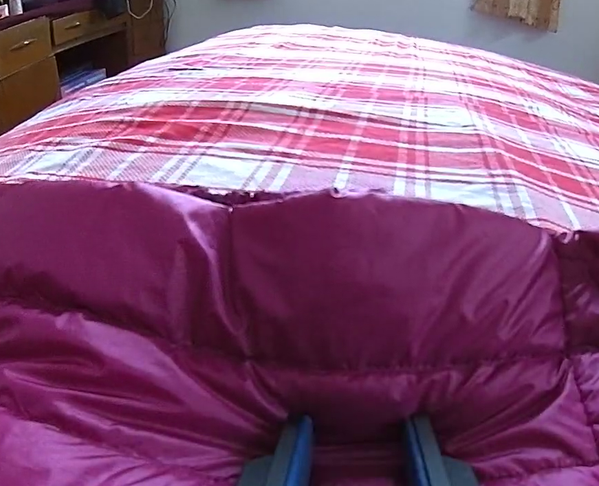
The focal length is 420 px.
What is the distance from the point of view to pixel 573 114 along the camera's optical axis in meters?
0.502

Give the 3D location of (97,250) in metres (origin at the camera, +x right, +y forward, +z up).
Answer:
(-0.069, 0.132, 0.000)

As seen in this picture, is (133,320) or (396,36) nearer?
(133,320)

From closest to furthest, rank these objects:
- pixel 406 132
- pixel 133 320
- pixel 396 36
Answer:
1. pixel 133 320
2. pixel 406 132
3. pixel 396 36

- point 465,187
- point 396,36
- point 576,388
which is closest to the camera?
point 576,388

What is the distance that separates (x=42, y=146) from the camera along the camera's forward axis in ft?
1.118

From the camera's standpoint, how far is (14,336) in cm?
12.1

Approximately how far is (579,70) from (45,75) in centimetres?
224.9

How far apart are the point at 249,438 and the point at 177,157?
0.237 metres

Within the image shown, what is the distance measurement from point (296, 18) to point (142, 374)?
2.087m

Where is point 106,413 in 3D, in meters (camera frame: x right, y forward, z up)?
(-0.058, 0.106, -0.047)

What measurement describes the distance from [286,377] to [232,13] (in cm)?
219.5

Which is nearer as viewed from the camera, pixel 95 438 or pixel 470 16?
pixel 95 438

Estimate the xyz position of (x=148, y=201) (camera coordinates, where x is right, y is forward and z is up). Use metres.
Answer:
(-0.052, 0.138, 0.016)

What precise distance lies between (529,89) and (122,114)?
610 millimetres

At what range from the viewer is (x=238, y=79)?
1.636ft

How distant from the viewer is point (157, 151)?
309mm

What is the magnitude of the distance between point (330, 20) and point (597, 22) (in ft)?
4.107

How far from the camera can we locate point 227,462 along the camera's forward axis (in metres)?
0.100

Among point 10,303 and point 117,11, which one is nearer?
point 10,303

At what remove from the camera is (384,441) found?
0.107 metres

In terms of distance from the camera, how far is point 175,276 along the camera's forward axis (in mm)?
127

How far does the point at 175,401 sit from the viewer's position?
0.357 feet
